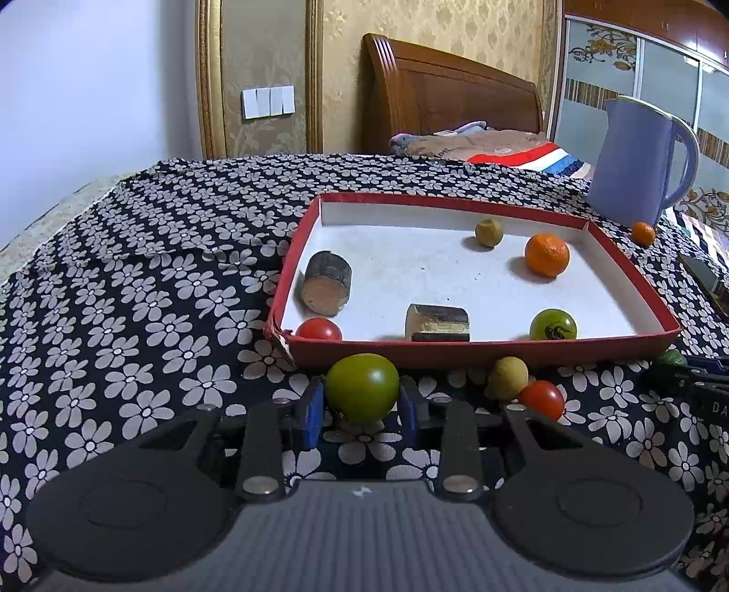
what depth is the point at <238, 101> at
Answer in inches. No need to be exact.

32 in

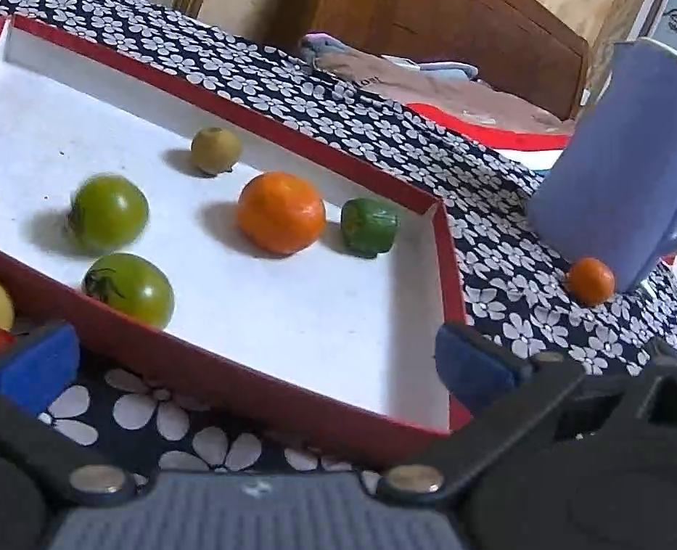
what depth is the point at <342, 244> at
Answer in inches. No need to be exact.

12 in

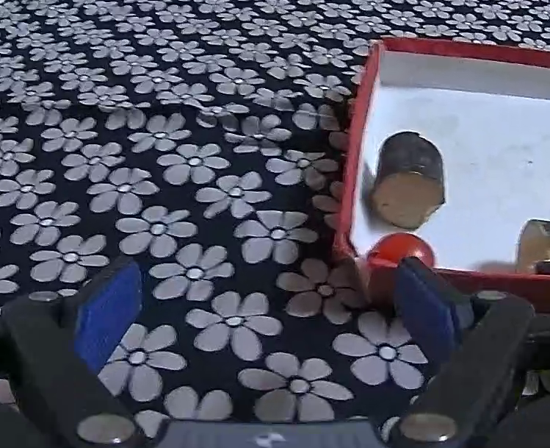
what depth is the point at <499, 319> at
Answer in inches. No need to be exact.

4 in

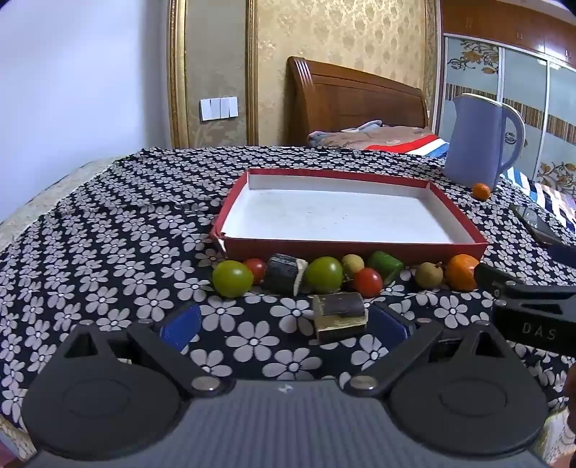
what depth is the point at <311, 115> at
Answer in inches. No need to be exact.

49 in

